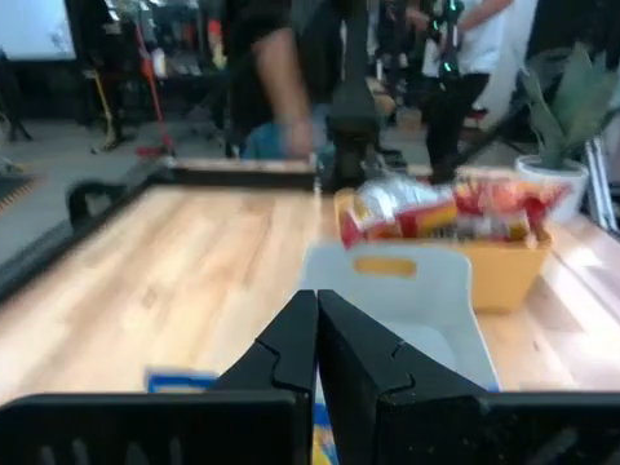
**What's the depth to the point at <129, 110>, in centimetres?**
487.3

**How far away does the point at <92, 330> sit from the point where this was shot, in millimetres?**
401

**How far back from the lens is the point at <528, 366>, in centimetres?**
38.0

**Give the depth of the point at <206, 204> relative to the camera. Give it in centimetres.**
72.6

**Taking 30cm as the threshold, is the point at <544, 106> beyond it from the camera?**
yes

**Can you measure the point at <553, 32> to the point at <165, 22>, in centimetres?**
357.1

